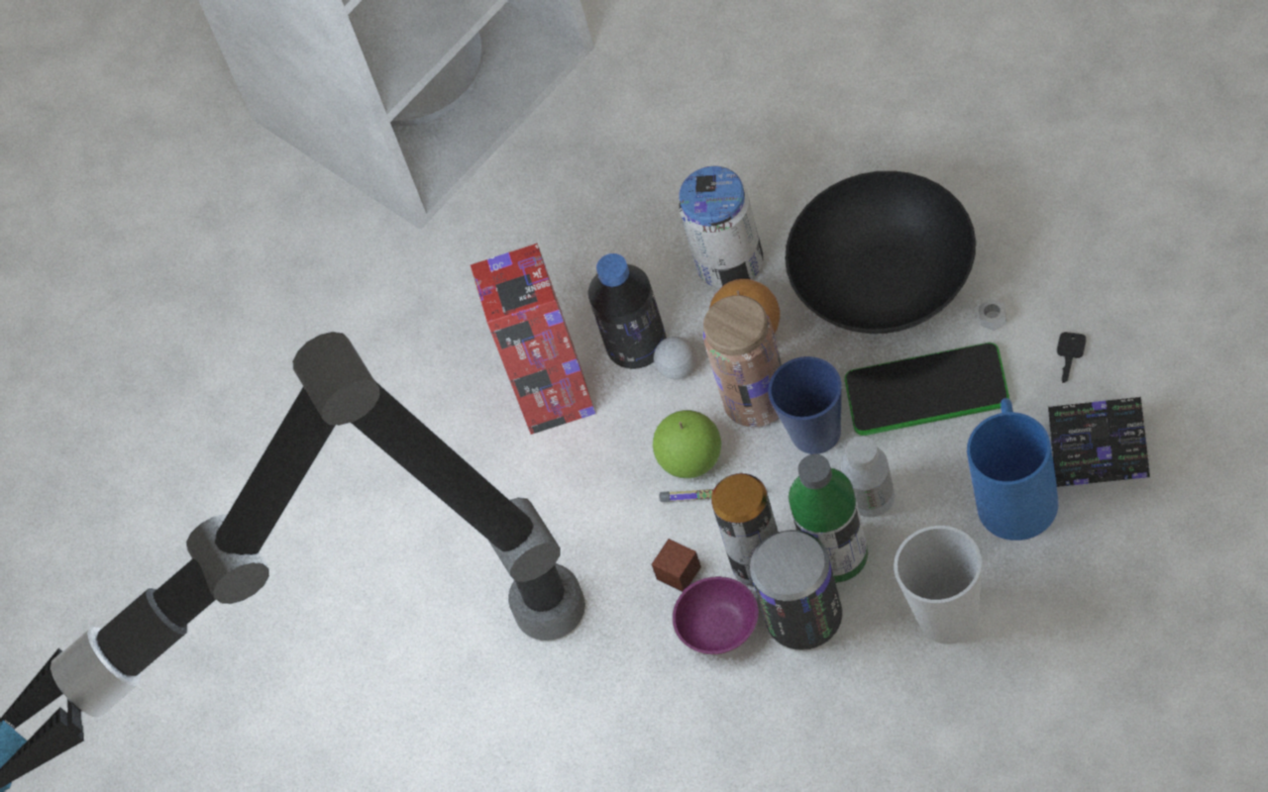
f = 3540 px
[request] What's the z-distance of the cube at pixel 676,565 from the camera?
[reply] 3.37 m
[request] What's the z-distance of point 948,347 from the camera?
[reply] 3.48 m
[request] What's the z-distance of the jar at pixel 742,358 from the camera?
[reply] 3.36 m
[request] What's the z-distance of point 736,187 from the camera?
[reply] 3.47 m
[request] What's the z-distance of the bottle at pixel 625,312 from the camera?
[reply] 3.45 m
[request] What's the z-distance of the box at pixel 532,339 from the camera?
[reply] 3.37 m
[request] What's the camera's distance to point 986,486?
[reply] 3.29 m
